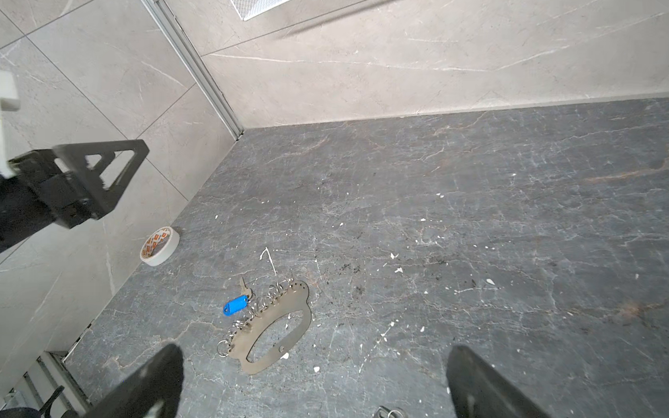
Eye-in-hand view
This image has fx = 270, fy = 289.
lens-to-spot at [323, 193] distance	56 cm
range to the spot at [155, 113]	71 cm
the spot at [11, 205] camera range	22 cm
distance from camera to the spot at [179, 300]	51 cm
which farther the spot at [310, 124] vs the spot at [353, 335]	the spot at [310, 124]
